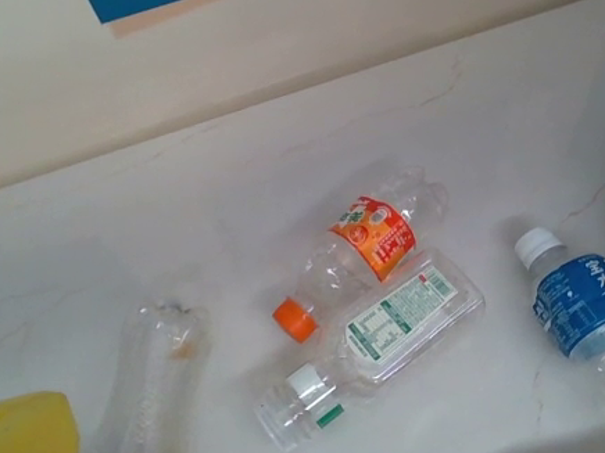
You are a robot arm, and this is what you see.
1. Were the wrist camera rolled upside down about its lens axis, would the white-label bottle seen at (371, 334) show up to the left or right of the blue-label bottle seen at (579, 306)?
Right.
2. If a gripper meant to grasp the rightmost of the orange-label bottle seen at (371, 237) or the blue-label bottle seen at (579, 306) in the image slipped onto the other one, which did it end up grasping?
The orange-label bottle.
